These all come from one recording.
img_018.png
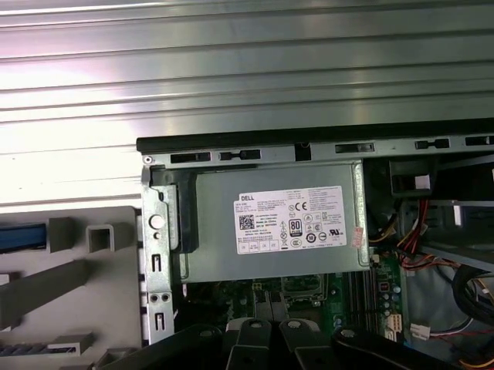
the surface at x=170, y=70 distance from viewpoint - 380 mm
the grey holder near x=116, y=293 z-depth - 363 mm
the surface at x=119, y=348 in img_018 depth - 360 mm
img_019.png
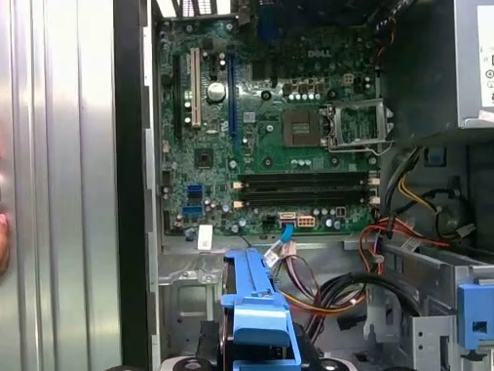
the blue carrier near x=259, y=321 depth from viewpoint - 121 mm
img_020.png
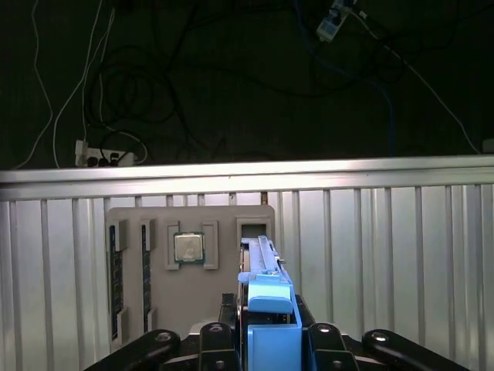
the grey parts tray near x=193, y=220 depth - 375 mm
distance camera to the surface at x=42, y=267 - 384 mm
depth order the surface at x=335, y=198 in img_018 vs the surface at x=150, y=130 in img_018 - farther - the surface at x=150, y=130 in img_018
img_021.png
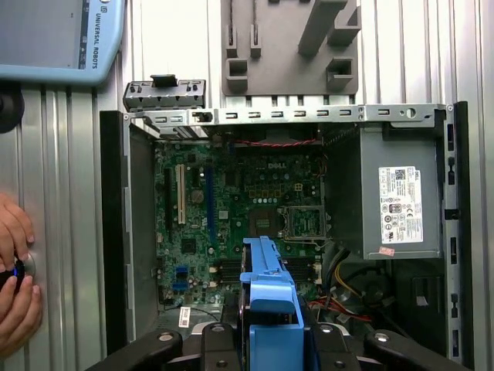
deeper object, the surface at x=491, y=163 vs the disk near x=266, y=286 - the surface at x=491, y=163
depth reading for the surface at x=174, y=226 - 449 mm
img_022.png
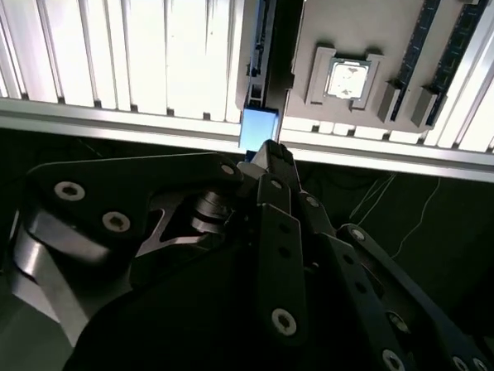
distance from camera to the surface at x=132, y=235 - 72 mm
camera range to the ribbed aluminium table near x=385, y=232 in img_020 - 392 mm
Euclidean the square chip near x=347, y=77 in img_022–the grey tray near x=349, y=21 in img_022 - 48 mm
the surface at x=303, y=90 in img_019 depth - 430 mm
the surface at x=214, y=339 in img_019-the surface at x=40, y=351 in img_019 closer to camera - the surface at x=214, y=339 in img_019
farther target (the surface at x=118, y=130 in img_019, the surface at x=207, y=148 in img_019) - the surface at x=207, y=148 in img_019
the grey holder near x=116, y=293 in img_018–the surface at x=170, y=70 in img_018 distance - 281 mm
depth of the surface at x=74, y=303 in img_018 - 361 mm
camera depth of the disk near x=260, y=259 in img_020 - 177 mm
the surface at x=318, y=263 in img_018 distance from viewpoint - 215 mm
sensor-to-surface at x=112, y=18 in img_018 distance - 381 mm
